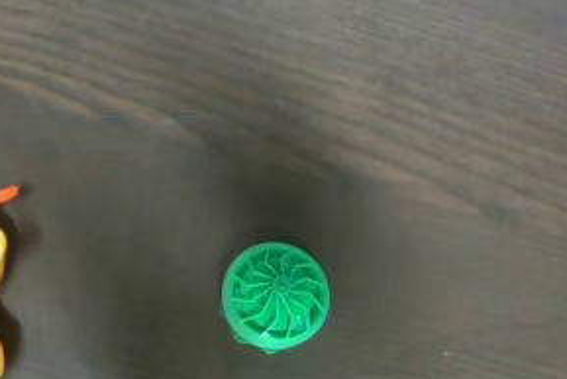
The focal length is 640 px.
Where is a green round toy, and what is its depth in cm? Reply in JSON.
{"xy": [275, 289], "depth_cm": 30.0}
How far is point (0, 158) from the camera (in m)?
0.338
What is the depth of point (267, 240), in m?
0.338
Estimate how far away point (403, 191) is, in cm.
35.5
